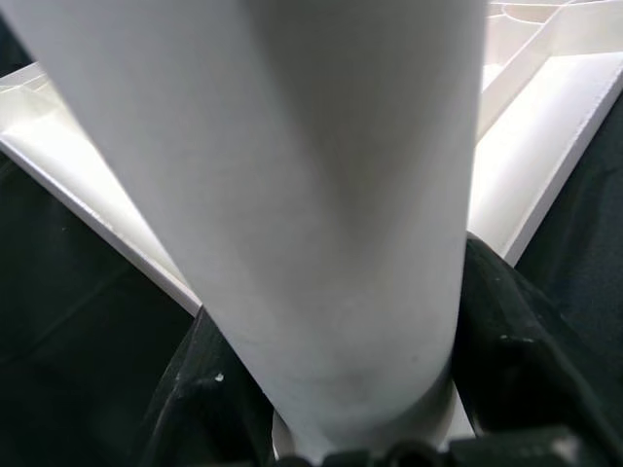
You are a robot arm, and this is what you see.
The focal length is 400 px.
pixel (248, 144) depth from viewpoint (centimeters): 4.7
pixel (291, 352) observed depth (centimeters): 5.5
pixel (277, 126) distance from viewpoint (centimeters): 4.6
